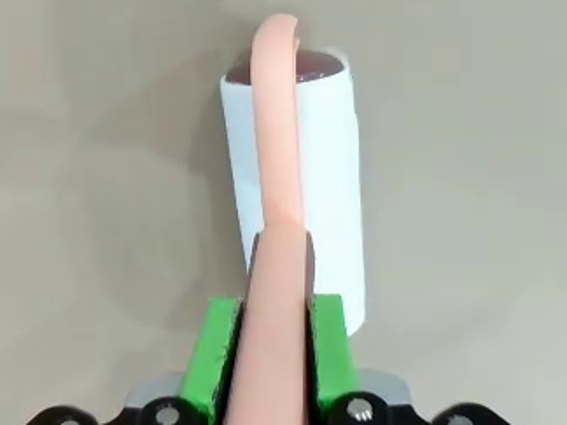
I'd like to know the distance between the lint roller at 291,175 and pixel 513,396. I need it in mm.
290 mm.
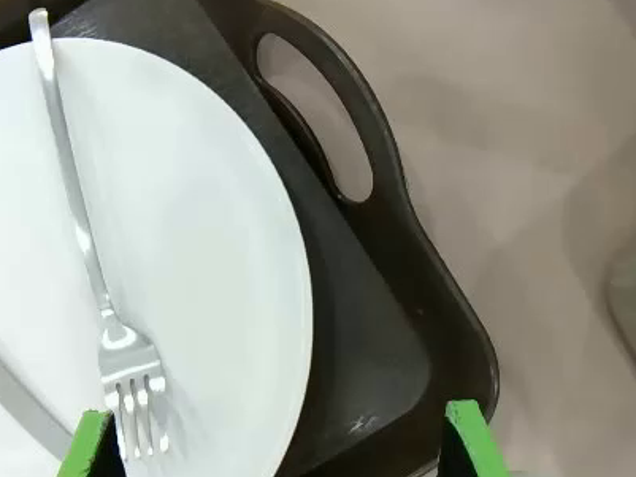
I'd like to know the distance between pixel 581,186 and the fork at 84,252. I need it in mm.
218 mm.
